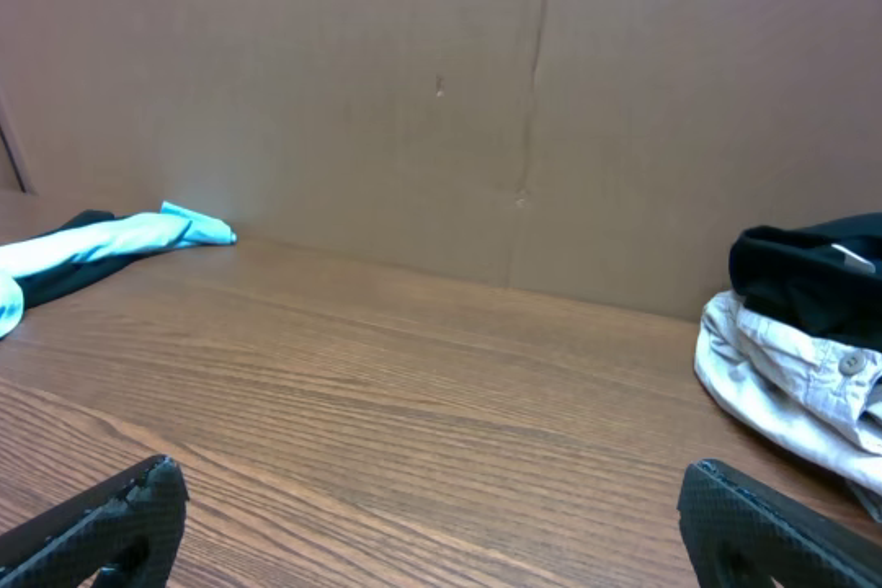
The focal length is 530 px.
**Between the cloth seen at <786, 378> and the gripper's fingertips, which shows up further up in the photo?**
the cloth seen at <786, 378>

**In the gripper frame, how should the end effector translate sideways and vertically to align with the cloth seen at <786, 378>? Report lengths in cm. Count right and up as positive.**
[+25.4, -14.2]

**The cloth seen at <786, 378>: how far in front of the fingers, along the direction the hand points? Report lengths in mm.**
248

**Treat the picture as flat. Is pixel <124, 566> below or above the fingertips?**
below

